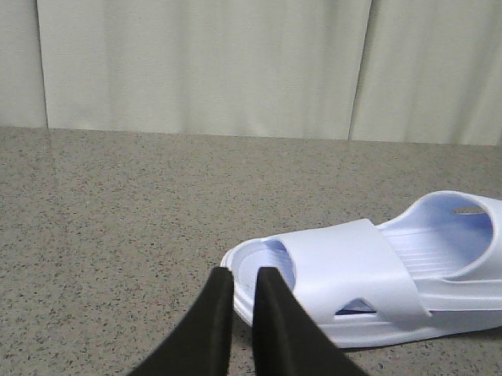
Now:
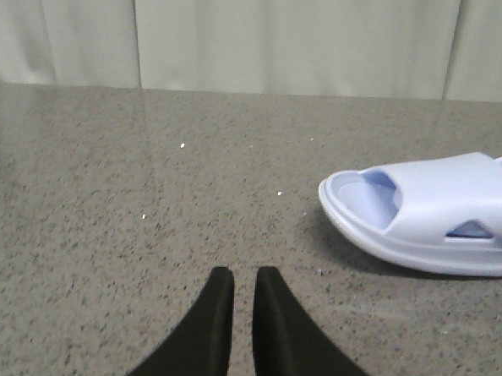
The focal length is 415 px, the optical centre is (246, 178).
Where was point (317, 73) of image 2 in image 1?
[232, 113]
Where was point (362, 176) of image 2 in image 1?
[265, 243]
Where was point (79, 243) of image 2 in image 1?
out of view
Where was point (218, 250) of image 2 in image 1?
[116, 338]
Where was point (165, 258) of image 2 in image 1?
[57, 354]
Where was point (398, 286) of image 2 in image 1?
hidden
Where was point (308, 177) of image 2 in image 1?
[216, 237]
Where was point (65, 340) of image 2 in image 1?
out of view
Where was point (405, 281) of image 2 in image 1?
hidden
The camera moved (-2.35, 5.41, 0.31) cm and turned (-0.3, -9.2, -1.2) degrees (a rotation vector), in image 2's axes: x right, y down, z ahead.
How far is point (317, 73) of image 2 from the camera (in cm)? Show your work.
In image 1: (232, 113)
Lens distortion: small
With the camera's turn undone = (232, 113) rotated by (0.3, 9.2, 1.2) degrees = (300, 111)
Shift in y = 111 - 73 = 38 px
Pixels from centre = 111 - 178 = -67 px
Depth = (focal length * move down - pixels from centre * move ahead) / shift = (415 * 5.41 - (-67) * 0.31) / 38 = (2245.15 - (-20.77)) / 38 = 2265.92 / 38 = 59.6 cm
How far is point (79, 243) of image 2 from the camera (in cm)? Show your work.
In image 1: out of view, so can't triangulate
Depth ~ 29.1 cm
